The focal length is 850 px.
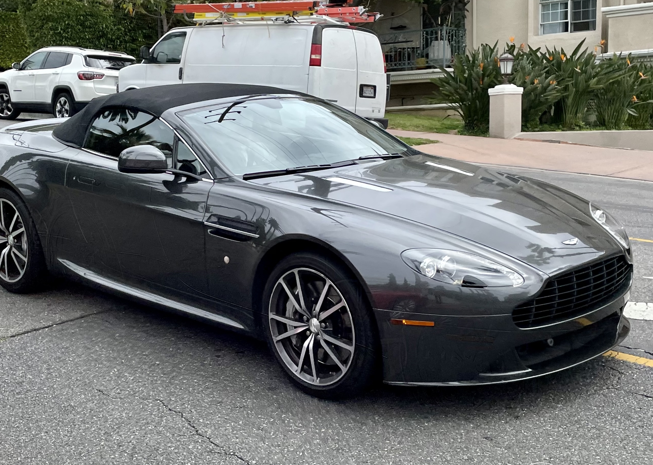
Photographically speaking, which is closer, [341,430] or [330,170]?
[341,430]

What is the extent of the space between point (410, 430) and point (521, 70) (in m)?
15.9

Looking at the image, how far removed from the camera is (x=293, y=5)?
46.8 ft

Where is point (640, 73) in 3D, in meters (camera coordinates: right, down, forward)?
(7.06, -3.58, 19.18)

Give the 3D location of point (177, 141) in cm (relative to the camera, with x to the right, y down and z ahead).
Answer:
(-87, -53, 492)

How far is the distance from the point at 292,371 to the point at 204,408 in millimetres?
466

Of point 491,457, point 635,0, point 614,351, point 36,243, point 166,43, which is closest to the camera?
point 491,457

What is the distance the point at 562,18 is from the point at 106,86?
12.6 metres

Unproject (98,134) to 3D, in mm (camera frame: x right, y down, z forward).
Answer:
(-1497, -644, 5509)

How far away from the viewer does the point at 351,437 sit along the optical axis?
3747 mm

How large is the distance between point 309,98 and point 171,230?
1655mm

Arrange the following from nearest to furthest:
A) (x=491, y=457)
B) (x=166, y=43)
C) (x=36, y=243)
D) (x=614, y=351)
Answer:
(x=491, y=457)
(x=614, y=351)
(x=36, y=243)
(x=166, y=43)

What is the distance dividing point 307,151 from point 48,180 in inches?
71.1

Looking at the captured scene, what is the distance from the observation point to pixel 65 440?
3741 mm

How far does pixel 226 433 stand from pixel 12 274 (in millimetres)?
2835

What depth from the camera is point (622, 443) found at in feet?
11.9

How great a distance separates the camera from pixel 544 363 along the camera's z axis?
3.85 meters

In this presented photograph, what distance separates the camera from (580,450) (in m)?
3.57

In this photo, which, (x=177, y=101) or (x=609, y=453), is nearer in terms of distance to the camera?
(x=609, y=453)

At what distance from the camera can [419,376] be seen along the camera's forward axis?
3.79 meters

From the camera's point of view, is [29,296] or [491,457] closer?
[491,457]

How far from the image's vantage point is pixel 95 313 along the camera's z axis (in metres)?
5.54

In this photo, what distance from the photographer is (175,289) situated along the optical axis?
4761 millimetres
